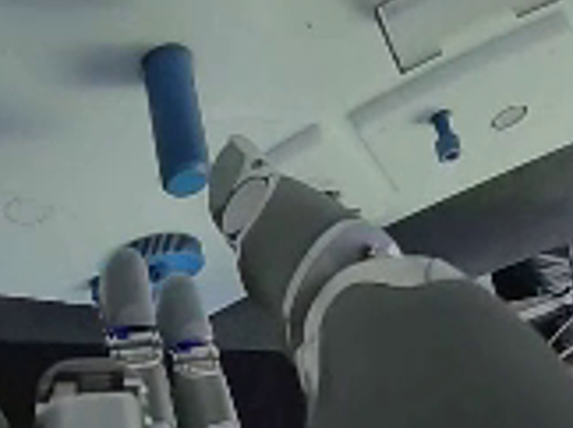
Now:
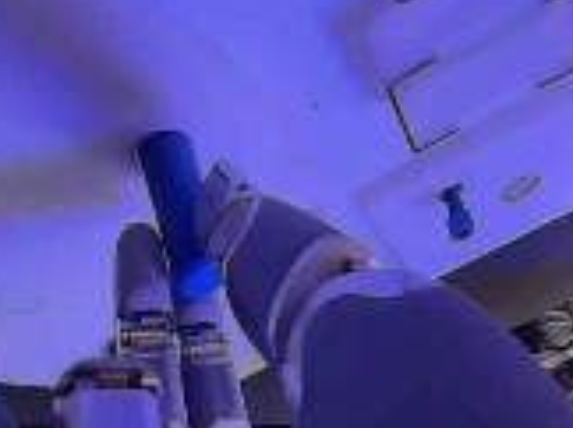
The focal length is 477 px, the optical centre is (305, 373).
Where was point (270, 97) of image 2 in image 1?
[266, 17]
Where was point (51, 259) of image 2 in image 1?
[59, 170]
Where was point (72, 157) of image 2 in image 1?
[82, 70]
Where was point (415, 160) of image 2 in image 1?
[403, 82]
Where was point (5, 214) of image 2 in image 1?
[18, 124]
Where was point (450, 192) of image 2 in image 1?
[439, 116]
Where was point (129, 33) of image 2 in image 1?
out of view
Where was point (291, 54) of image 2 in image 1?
out of view
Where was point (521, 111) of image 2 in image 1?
[507, 41]
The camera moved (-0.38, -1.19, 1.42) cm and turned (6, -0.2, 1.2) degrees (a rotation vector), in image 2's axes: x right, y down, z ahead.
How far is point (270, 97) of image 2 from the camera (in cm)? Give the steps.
In image 1: (266, 17)
Lens distortion: too large to triangulate
Depth by eye ≈ 14.6 cm
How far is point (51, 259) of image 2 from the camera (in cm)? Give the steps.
In image 1: (59, 170)
Lens distortion: too large to triangulate
Depth by eye ≈ 17.7 cm
